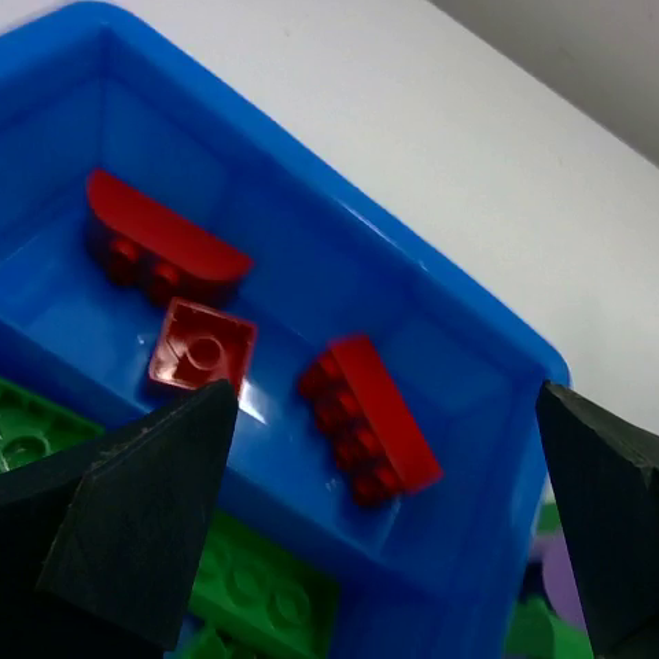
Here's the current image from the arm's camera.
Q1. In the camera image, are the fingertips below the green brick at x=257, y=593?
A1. No.

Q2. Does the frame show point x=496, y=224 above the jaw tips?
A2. Yes.

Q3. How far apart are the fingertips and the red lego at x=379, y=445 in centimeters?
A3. The fingertips are 5.4 cm from the red lego at x=379, y=445.

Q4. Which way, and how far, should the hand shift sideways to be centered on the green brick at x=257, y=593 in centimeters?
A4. Estimate: 4.2 cm to the left.

